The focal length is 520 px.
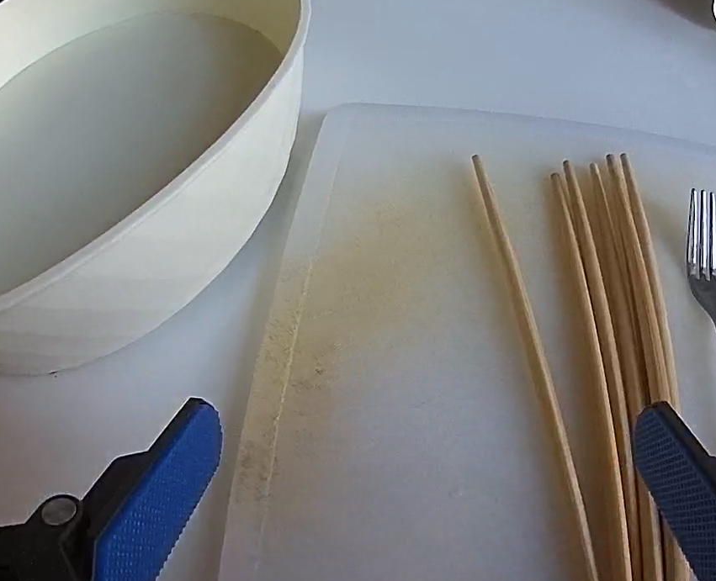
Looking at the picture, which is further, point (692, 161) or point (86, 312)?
point (692, 161)

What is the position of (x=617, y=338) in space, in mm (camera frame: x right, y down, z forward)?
(103, 21, 188)

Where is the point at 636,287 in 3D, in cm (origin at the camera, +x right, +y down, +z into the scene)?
(11.4, 0.0, 19.1)

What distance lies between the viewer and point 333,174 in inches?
9.55

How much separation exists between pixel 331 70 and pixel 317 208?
11.6 centimetres

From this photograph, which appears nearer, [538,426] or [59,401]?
[538,426]

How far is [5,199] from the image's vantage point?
9.27 inches

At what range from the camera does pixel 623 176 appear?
22.5 centimetres

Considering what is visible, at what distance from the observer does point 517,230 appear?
0.718ft

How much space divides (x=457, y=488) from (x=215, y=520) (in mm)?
89

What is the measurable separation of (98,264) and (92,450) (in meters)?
0.09

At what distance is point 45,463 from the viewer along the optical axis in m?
0.19

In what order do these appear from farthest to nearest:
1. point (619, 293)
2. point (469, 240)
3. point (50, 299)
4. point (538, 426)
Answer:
1. point (469, 240)
2. point (619, 293)
3. point (538, 426)
4. point (50, 299)

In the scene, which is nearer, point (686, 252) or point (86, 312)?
point (86, 312)

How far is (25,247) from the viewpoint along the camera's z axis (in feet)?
0.71

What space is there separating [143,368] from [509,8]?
34.2 centimetres

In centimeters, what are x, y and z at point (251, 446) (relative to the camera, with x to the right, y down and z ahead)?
(-4.0, 5.7, 18.1)

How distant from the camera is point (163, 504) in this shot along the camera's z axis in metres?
0.09

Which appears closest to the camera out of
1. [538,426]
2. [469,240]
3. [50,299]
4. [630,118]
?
[50,299]

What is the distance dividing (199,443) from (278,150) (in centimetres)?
13.8

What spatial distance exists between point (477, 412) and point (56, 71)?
34.1 cm

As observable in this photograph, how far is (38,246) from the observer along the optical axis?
0.713 feet

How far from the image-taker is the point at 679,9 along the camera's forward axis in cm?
34.7
